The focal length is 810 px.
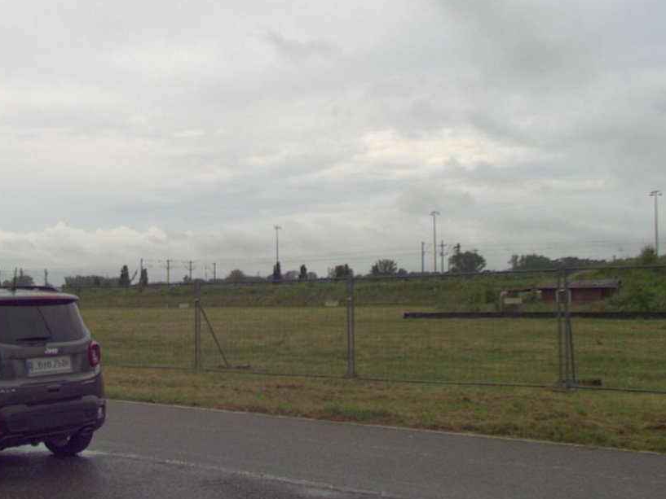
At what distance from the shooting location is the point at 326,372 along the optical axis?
16807 millimetres

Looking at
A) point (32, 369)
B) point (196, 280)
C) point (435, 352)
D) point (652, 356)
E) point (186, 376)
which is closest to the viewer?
point (32, 369)

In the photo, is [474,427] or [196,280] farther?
[196,280]

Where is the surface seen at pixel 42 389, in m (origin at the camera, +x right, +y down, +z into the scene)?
(-2.49, 1.17, 6.65)

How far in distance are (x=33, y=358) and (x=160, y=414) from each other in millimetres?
3894

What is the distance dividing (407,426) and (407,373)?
257 inches

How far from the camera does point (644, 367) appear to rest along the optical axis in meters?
17.4

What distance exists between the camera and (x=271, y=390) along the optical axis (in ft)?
42.4

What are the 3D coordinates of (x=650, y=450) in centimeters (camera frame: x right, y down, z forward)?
(282, 181, 819)

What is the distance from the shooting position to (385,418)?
9.98m

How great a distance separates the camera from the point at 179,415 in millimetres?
10368

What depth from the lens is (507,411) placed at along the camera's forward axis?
10.2 m

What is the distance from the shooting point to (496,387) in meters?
13.5

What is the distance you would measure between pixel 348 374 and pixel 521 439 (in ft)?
24.6

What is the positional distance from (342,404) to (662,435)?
340 cm

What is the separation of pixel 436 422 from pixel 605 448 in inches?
70.9

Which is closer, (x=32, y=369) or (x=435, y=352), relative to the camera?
(x=32, y=369)

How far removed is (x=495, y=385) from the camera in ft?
45.7

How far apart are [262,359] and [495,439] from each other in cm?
1257

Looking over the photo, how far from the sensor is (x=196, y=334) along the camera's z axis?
16665mm

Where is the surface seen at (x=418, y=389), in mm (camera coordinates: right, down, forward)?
(1206, 2030, 12504)

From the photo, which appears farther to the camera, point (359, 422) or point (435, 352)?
point (435, 352)

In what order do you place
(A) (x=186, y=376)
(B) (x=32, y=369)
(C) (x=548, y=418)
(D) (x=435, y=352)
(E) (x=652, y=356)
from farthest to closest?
(D) (x=435, y=352) > (E) (x=652, y=356) > (A) (x=186, y=376) > (C) (x=548, y=418) > (B) (x=32, y=369)
